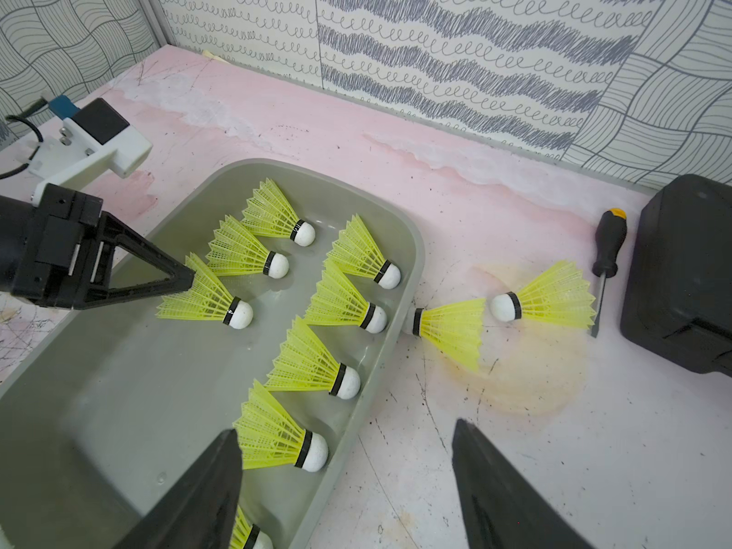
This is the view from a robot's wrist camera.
Is the shuttlecock at <207, 302> the wrong answer to 'which is more to the left in this image, the shuttlecock at <207, 302> or the screwdriver at <612, 223>?'

No.

Relative to the shuttlecock at <207, 302>, which way, left or right in the camera view, is the gripper's sideways misalignment?

Right.

